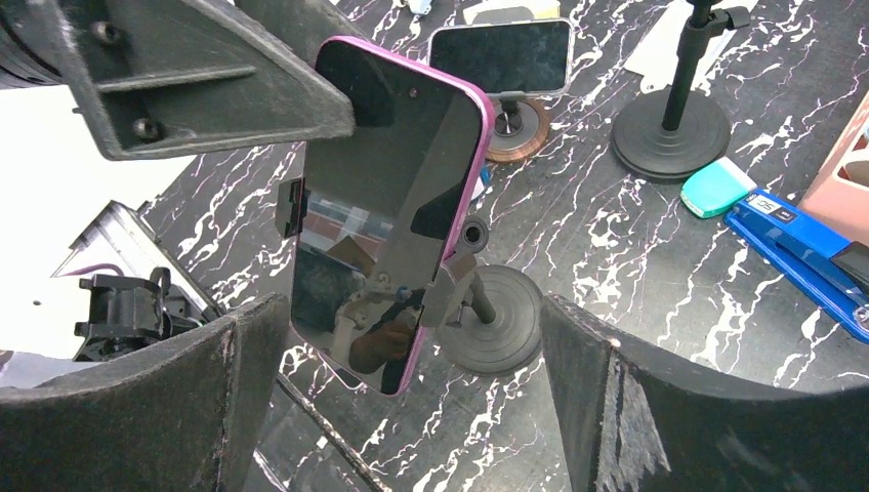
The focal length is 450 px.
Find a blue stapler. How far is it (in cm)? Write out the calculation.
Location: (813, 255)
Endpoints: (794, 282), (837, 233)
Apparent size = sqrt((837 - 794)^2 + (282 - 233)^2) = 65 px
Actual size ≈ 5.2 cm
Depth = focal length * actual size / apparent size = 450 * 5.2 / 65 = 36.0 cm
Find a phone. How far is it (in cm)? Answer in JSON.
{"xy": [390, 176], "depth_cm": 15.9}
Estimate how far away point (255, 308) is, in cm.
12.7
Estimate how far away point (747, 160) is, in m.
0.43
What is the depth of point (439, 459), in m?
0.41
